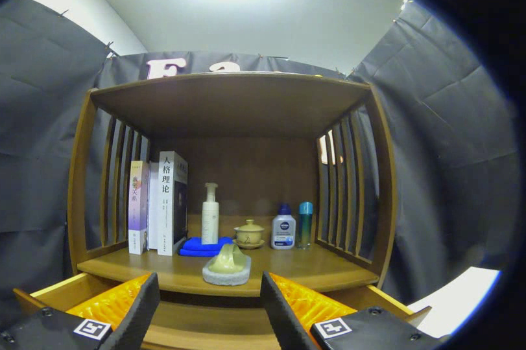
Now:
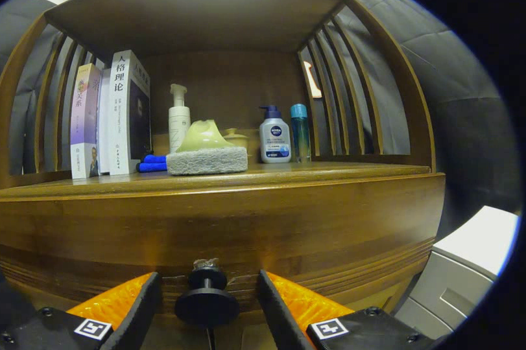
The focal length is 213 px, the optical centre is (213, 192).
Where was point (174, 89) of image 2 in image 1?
[207, 185]
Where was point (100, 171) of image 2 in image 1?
[149, 247]
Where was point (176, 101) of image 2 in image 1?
[209, 196]
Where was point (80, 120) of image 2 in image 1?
[136, 212]
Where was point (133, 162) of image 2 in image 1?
[175, 246]
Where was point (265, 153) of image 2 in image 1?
[274, 242]
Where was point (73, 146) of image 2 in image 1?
[131, 231]
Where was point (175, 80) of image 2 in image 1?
[209, 166]
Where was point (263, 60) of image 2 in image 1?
[284, 147]
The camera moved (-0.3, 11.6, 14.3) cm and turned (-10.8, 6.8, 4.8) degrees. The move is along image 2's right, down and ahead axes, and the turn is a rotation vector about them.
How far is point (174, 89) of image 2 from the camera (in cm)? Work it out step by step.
Match in image 1: (207, 185)
Lens distortion: too large to triangulate
Estimated depth ~ 36.6 cm
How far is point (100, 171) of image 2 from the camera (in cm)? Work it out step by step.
Match in image 1: (149, 247)
Lens distortion: too large to triangulate
Estimated depth ~ 33.1 cm
